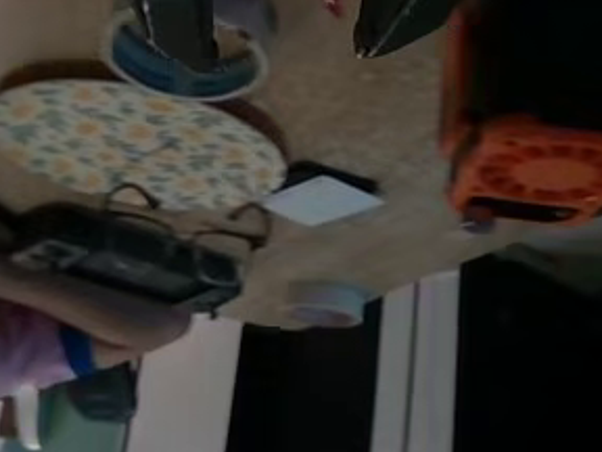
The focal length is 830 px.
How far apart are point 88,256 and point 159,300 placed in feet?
0.445

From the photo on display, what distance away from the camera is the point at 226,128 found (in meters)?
0.485

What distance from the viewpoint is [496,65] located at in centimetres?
28.6

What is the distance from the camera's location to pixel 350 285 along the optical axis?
82.1 cm

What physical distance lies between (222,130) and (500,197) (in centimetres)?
20.7

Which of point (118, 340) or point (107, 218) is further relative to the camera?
point (118, 340)

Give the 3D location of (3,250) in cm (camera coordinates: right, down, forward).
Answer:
(-28.7, 2.4, 78.0)

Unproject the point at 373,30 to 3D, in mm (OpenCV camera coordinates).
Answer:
(9, -24, 102)

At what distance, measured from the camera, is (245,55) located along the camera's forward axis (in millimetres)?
401

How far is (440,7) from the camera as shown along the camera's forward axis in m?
0.089

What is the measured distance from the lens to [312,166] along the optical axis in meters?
0.545

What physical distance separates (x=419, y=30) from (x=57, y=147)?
0.475m

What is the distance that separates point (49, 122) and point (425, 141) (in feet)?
0.749

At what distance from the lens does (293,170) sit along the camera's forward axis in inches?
21.68

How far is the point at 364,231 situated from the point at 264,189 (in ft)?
0.384

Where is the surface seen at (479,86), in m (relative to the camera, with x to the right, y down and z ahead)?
(0.061, -0.049, 0.292)

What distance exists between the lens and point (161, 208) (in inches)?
24.89

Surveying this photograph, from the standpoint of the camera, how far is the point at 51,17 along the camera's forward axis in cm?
39.2

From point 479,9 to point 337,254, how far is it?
434 mm
